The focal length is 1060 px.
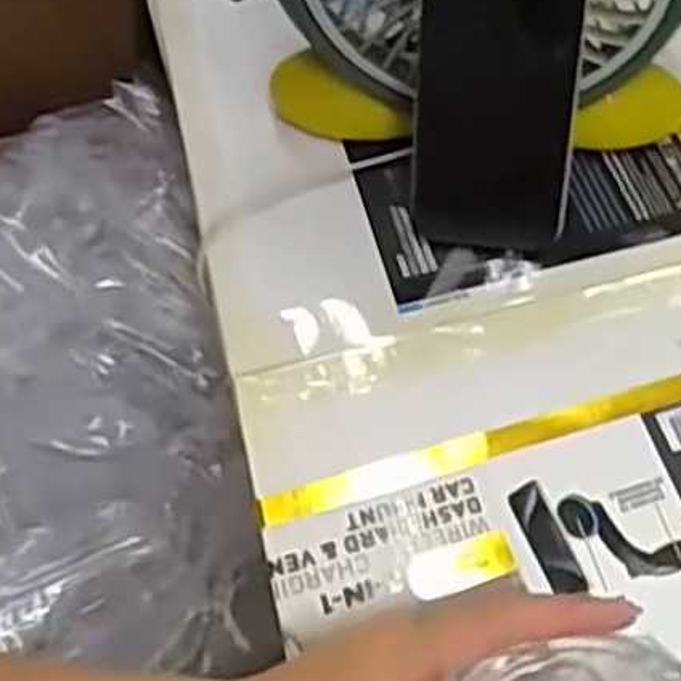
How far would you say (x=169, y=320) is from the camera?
25.63 inches

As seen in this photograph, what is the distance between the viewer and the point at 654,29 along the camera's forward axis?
503mm

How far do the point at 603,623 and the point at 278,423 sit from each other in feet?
0.657

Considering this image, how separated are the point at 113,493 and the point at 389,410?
0.600ft

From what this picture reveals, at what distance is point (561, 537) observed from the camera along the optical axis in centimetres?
45.2

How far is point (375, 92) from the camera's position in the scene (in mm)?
562

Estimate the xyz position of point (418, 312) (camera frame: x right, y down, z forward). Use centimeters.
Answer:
(3.9, -1.4, 52.1)

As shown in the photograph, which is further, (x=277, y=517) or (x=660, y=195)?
(x=660, y=195)

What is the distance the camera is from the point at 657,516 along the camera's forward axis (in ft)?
1.494

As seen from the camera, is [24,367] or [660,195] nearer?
[660,195]

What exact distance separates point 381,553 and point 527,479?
6.9 cm

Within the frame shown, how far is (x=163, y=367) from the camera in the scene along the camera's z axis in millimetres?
644

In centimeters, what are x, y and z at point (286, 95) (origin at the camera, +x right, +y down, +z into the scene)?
(-2.9, -13.4, 58.0)

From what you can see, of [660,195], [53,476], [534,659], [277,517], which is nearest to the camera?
[534,659]

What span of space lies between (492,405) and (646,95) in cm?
18.6

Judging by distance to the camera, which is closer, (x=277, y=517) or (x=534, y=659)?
(x=534, y=659)

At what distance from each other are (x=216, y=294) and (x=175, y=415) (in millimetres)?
107

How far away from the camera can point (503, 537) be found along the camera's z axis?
1.498ft

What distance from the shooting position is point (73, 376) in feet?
2.105

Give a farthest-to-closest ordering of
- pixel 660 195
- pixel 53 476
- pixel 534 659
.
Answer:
pixel 53 476 → pixel 660 195 → pixel 534 659

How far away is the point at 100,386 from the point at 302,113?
194mm

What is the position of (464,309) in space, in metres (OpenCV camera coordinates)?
(0.061, -0.015, 0.519)

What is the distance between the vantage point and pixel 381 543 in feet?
1.515
